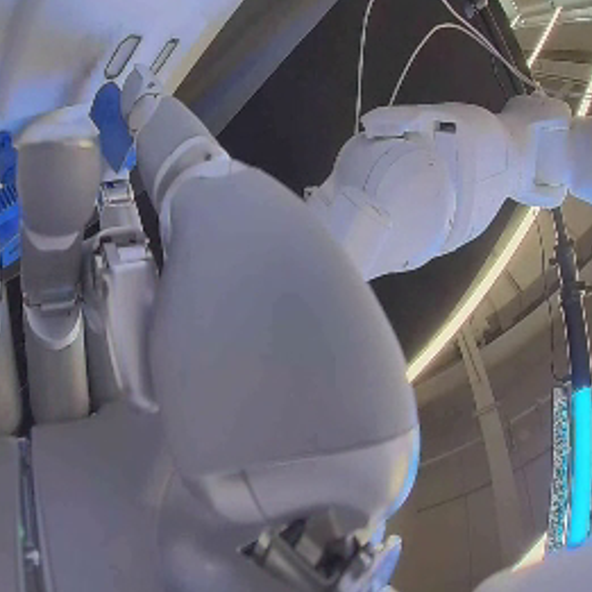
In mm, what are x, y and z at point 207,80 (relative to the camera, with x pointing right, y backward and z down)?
(-81, -264, -172)

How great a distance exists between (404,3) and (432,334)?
1009 millimetres

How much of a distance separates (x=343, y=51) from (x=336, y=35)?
3.3 cm

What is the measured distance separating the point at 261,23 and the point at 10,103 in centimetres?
26.3

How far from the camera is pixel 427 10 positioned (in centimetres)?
53.6

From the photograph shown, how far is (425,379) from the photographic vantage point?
3343 mm

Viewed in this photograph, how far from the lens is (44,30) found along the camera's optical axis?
0.06 metres

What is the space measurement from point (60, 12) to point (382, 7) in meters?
0.67

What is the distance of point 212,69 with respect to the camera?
0.25m

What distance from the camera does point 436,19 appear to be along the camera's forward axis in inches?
21.59

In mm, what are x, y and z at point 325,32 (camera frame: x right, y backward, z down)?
(90, -550, -424)

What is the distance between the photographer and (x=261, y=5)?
0.21m

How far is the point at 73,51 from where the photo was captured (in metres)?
0.07

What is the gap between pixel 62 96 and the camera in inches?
3.46

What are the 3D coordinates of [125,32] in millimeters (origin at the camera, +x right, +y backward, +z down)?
(-67, -93, -88)

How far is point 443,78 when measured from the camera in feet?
2.01
